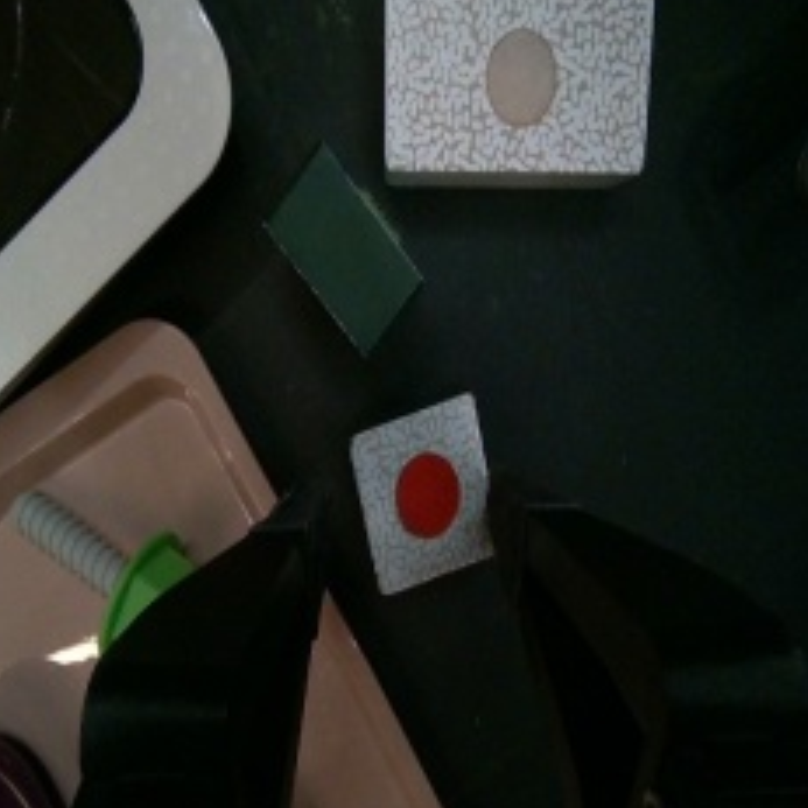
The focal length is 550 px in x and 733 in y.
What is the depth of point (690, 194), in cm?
16.2
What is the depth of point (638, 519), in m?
0.172
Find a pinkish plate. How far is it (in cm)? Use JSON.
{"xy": [180, 480], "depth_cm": 16.8}
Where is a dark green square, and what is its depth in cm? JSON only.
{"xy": [348, 246], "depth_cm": 12.7}
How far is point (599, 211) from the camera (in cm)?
16.2
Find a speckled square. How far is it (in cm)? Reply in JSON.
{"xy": [522, 61], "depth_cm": 13.8}
